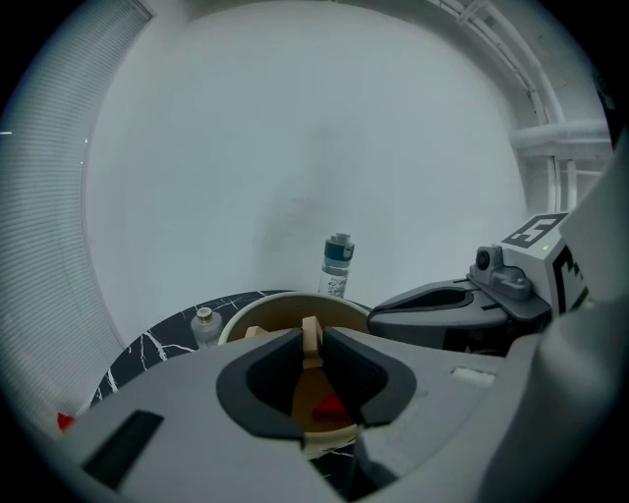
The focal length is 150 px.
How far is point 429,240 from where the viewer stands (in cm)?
64.3

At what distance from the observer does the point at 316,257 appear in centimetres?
63.5

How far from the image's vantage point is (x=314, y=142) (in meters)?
0.513

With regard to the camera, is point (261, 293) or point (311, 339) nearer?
point (311, 339)

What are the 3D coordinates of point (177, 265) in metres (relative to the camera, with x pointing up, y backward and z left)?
(-0.068, -0.601, 0.695)

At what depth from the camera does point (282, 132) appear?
0.494 metres

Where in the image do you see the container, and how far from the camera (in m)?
(258, 319), 0.182 m

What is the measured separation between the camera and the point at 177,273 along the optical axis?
0.612 m

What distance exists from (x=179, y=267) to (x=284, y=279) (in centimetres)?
55.9

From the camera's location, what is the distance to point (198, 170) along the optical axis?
0.497 m

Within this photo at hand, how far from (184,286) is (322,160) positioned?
91.4 centimetres

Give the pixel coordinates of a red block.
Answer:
(332, 403)

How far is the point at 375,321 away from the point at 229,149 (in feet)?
2.403

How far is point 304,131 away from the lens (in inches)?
19.59

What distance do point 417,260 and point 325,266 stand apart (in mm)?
594

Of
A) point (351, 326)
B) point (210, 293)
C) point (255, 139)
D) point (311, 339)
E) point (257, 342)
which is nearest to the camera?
point (257, 342)

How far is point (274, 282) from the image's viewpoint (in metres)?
0.654

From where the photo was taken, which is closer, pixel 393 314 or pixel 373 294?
pixel 393 314

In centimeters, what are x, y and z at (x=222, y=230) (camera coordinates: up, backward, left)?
(9.5, -58.1, 39.2)
